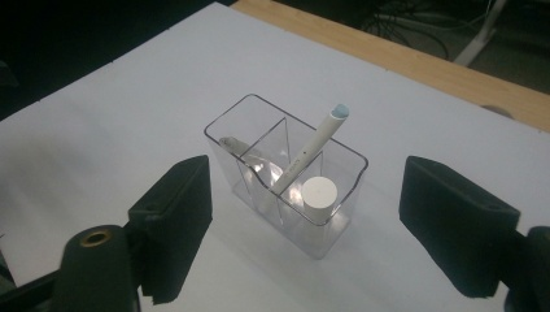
the slim white pen at (315, 143) depth (metres) = 0.222
depth at point (354, 155) (metres) = 0.216
distance from camera to the short white cylinder at (319, 195) (metres) = 0.206
distance from camera to point (29, 219) (metres) = 0.324
point (266, 297) observed depth (metres) = 0.253
camera depth of point (122, 104) (metres) = 0.432
point (192, 278) camera range (metres) = 0.268
